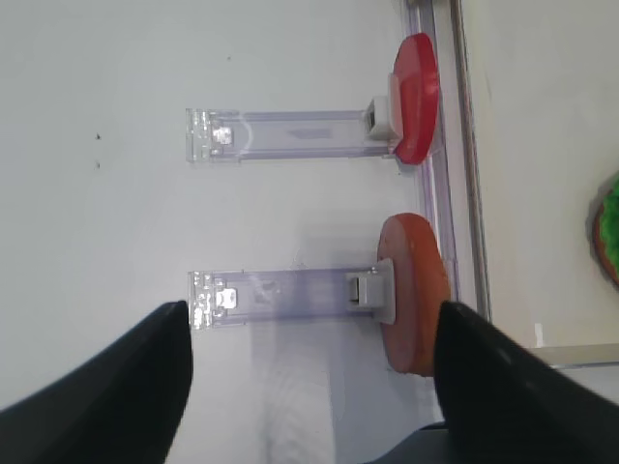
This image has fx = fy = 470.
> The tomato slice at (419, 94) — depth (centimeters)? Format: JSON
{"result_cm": 28.2}
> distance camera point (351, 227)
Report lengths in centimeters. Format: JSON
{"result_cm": 33.9}
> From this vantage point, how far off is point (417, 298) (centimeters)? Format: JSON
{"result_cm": 24.0}
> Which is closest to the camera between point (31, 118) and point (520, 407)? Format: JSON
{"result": "point (520, 407)"}
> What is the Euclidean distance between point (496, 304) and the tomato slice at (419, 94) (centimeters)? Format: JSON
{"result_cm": 16.4}
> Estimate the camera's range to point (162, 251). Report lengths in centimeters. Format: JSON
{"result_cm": 32.6}
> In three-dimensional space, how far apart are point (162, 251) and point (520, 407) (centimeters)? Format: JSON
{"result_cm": 28.3}
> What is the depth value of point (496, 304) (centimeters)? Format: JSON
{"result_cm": 34.1}
